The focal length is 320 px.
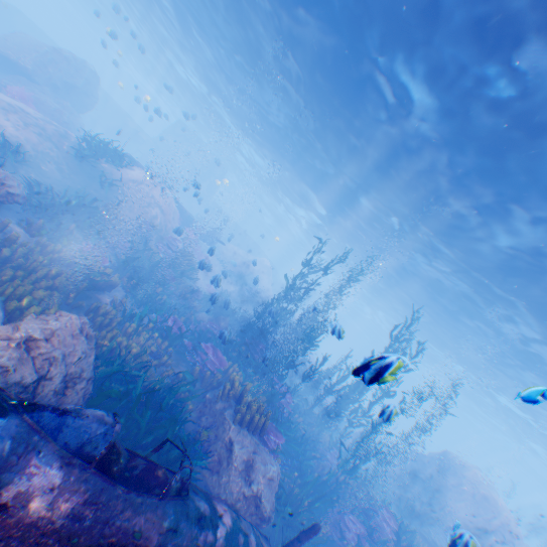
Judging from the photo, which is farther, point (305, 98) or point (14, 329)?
point (305, 98)

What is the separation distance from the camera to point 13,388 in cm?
395

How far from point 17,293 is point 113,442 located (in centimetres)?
445

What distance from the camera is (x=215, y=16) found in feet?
61.0

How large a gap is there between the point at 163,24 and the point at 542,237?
101 ft

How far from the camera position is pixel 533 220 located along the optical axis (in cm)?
1196

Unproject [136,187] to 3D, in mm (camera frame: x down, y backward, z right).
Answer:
(-4578, -16865, -7311)

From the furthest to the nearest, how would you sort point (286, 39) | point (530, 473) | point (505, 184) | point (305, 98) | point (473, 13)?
1. point (530, 473)
2. point (305, 98)
3. point (286, 39)
4. point (505, 184)
5. point (473, 13)

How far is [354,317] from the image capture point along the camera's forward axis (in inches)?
3026

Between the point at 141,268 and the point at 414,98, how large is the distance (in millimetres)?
13275

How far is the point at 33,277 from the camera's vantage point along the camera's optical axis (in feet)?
22.9

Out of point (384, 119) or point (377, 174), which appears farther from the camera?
point (377, 174)

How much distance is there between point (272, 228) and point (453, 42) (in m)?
60.9

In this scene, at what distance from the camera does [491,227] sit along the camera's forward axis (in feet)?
46.1

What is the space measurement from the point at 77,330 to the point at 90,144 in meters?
14.1

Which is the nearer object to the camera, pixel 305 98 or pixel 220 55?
pixel 305 98

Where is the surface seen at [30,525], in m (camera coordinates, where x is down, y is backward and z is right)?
(2.12, -2.72, -2.05)

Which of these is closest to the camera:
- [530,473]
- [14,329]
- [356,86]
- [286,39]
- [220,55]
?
[14,329]

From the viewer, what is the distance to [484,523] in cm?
1992

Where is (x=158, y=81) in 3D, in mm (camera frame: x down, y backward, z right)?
(-27857, -45557, -16657)

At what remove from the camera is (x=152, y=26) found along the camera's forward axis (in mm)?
28968

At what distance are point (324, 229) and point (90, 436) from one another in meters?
34.3

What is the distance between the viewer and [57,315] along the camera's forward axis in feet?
16.7
